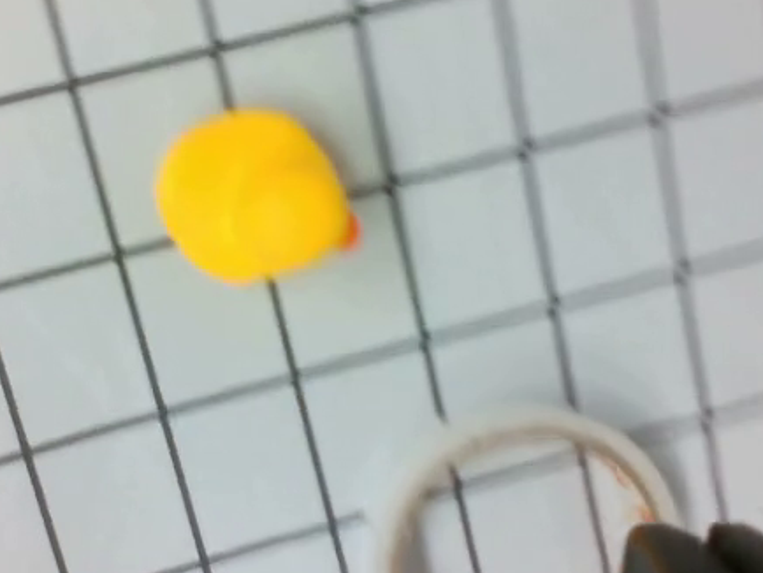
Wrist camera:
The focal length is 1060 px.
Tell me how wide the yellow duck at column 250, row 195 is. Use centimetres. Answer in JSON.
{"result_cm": 4.9}
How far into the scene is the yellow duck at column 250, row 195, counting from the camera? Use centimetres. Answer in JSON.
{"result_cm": 28.0}
